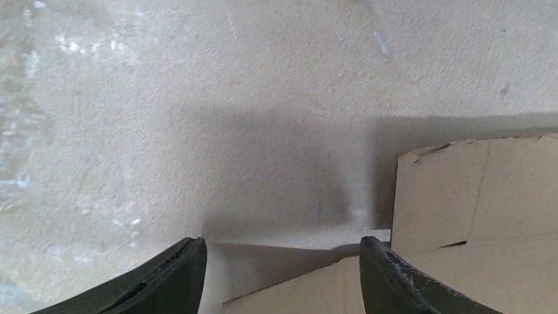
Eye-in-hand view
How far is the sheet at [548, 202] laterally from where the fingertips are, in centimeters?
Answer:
right: 11.4cm
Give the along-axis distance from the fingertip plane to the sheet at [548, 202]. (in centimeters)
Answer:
2.5cm
